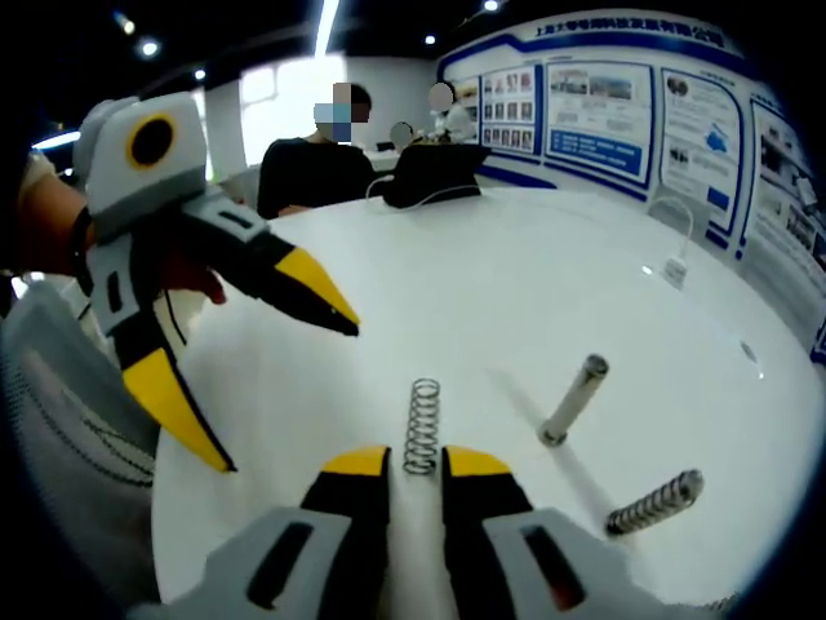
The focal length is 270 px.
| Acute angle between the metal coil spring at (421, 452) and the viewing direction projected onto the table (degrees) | 7 |
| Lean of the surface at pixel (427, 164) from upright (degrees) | 17 |
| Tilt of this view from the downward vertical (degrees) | 54 |
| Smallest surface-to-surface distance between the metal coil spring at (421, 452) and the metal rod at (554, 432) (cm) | 5 |
